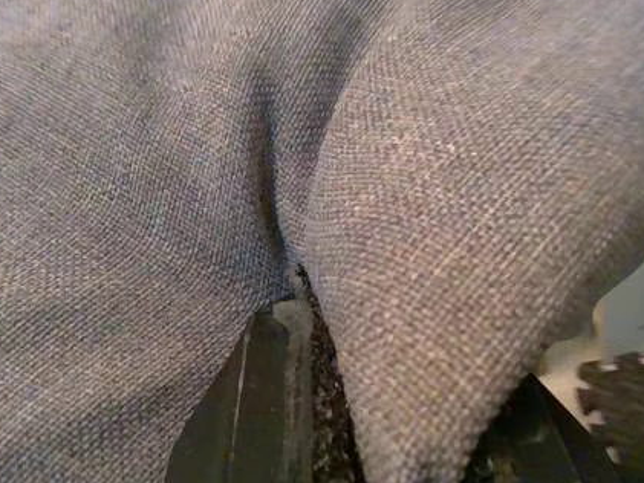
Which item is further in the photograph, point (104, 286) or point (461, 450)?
point (104, 286)

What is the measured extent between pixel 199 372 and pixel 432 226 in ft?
0.147

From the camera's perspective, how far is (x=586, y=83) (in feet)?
0.291

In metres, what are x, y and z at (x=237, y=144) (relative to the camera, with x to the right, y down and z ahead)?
(-0.014, -0.016, 0.104)

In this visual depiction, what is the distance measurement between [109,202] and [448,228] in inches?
2.36

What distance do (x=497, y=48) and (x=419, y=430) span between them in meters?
0.062

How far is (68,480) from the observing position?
82 millimetres

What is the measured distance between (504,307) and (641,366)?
92.3 cm

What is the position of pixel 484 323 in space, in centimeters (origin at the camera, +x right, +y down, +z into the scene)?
(1.7, 0.8, 6.5)

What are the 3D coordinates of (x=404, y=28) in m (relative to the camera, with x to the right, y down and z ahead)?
(0.013, -0.035, 0.104)

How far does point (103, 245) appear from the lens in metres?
0.101

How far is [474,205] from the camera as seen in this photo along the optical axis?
0.240 feet

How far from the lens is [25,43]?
0.116m

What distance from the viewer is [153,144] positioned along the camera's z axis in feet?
0.351

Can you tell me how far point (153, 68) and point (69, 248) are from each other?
0.036 meters

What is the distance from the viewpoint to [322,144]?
99 mm

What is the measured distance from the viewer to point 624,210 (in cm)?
7.6

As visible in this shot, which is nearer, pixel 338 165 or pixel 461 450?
pixel 461 450

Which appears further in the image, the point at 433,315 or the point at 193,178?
the point at 193,178

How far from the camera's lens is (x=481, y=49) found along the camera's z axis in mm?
97
